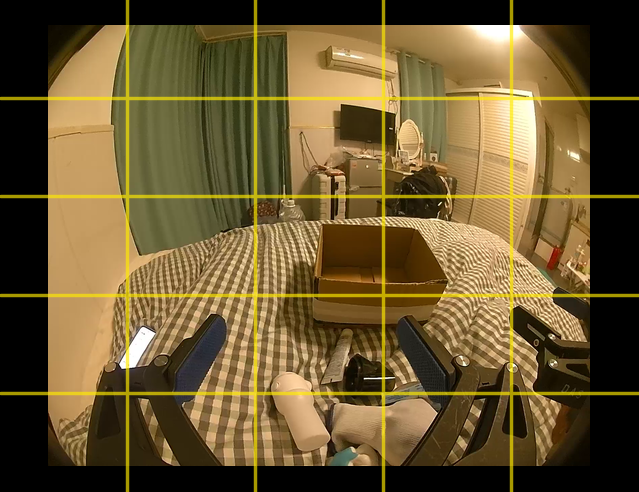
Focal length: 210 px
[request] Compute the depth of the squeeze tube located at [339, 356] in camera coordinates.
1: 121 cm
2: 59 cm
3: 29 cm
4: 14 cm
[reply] 3
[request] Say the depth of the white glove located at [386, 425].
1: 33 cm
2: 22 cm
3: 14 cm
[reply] 3
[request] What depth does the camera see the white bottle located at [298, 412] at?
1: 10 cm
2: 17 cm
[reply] 2
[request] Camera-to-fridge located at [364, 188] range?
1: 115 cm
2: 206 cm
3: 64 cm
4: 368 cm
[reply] 2
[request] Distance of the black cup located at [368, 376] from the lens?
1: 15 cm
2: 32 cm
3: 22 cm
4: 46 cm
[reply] 3
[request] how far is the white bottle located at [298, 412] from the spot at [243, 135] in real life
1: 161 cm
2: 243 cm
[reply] 2
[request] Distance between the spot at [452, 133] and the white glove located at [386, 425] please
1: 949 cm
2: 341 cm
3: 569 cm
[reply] 2
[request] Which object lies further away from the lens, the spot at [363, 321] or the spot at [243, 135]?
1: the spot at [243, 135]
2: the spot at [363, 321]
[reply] 1
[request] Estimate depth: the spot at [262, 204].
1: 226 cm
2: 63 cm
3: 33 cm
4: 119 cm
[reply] 1
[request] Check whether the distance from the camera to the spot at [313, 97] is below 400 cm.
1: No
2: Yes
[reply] 2
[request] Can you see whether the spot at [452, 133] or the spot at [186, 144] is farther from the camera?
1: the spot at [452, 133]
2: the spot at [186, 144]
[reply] 1
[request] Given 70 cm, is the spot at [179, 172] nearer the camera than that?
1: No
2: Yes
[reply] 1
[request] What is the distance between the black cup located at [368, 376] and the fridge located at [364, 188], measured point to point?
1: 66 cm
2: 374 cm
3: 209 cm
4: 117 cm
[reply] 3
